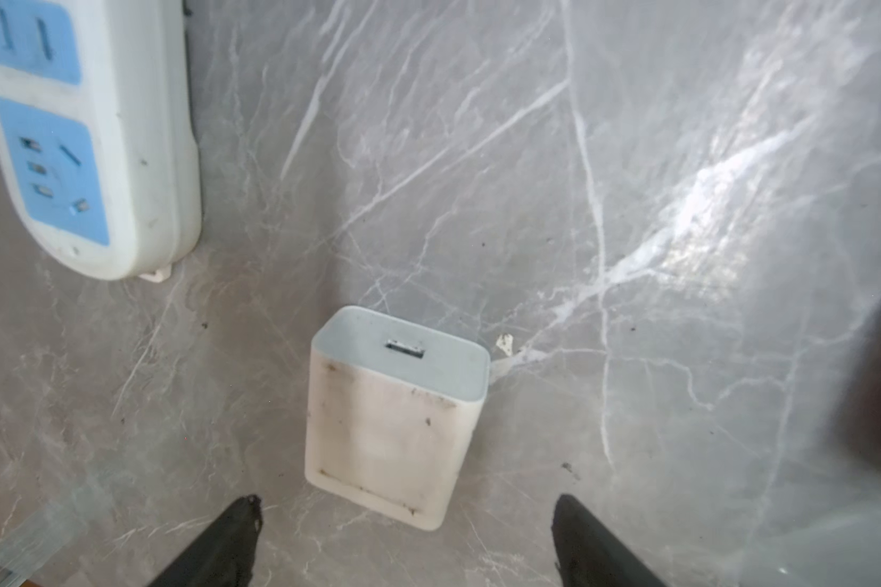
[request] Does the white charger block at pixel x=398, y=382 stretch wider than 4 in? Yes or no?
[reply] no
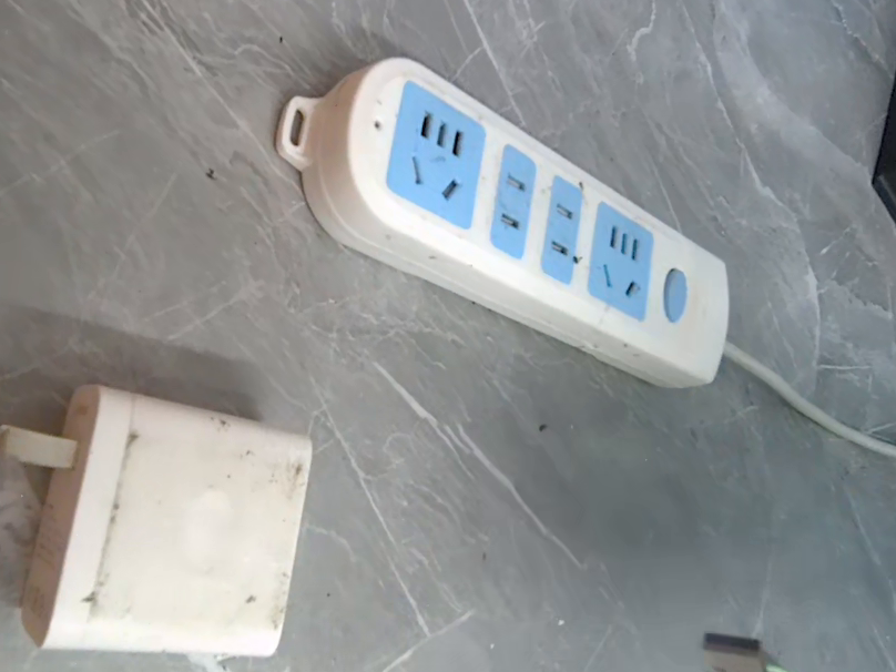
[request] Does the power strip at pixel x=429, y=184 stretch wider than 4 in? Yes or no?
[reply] no
